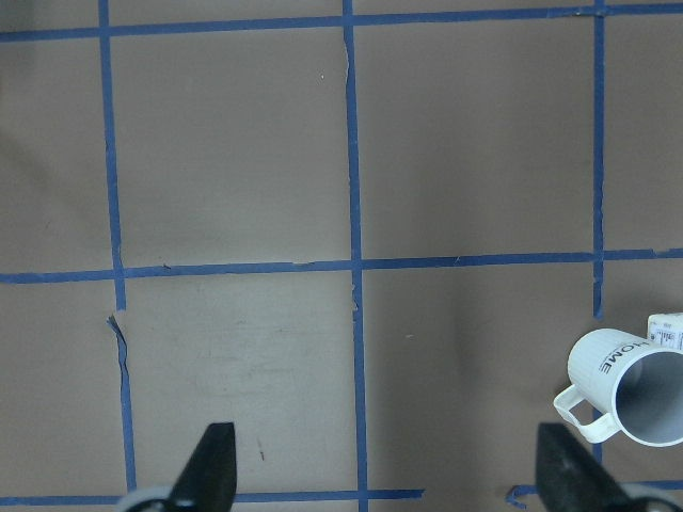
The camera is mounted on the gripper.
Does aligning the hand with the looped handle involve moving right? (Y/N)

Y

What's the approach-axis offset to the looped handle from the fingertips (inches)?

around 9.9 in

